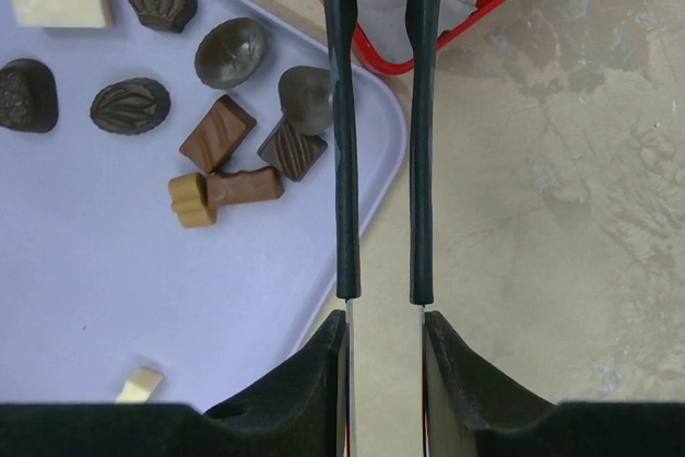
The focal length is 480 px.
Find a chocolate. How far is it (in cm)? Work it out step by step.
Pixel: (14, 97)
Opposite edges: (16, 60), (16, 130)
Apparent span = 130 − 60 = 70 px
True span ≈ 3.1 cm
Depth = focal length × true span / apparent span = 480 × 3.1 / 70 = 21.3 cm
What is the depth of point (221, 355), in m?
0.290
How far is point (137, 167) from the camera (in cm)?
24.4
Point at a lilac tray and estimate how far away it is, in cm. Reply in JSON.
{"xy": [92, 290], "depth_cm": 26.5}
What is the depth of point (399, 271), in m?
0.285
